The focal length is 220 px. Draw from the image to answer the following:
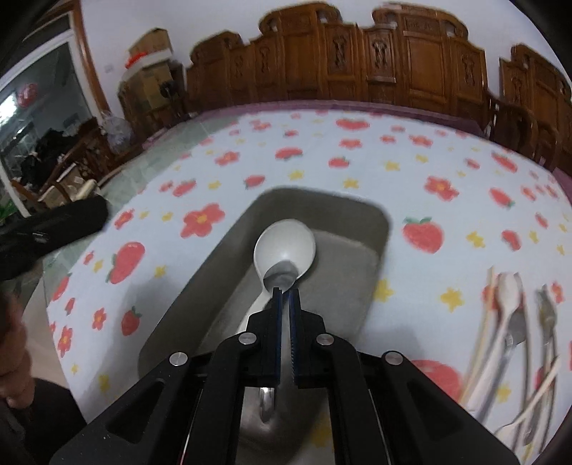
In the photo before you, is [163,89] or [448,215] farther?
[163,89]

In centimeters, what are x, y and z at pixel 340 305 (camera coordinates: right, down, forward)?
(4.6, 5.3, 17.3)

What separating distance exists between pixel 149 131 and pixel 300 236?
5.850ft

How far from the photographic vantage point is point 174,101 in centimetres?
137.6

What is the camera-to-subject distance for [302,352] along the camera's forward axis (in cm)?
7.6

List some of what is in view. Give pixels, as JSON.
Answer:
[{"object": "loose utensils", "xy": [515, 343]}]

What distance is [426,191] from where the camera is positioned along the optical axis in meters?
0.25

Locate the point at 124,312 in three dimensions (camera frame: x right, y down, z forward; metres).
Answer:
(-0.195, 0.086, 0.205)

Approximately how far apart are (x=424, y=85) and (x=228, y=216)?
115.8cm

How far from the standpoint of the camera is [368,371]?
0.07m

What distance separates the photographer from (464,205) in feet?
0.72

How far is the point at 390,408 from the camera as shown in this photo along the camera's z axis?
47 millimetres

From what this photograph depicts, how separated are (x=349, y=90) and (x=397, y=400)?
1.28 meters

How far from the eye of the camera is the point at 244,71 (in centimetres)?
113.9

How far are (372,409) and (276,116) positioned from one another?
2.186 feet

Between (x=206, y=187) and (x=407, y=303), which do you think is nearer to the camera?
(x=407, y=303)

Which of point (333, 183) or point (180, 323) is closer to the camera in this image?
point (180, 323)

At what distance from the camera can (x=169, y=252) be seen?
10.17 inches
